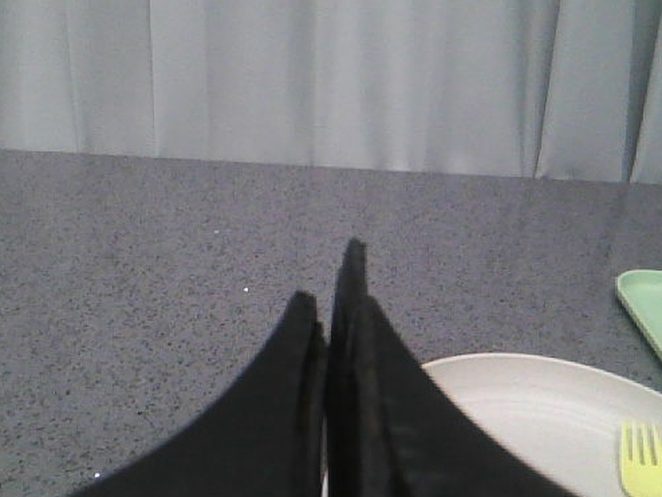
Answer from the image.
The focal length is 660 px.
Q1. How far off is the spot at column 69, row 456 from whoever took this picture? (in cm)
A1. 36.2 centimetres.

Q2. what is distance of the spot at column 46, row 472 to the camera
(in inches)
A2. 13.8 inches.

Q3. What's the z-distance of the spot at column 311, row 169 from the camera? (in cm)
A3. 74.8 centimetres.

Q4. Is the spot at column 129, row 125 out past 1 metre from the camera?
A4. No.

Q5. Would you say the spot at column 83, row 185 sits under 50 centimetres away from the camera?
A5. No.

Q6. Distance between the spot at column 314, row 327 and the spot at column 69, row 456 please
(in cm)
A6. 30.0 centimetres.

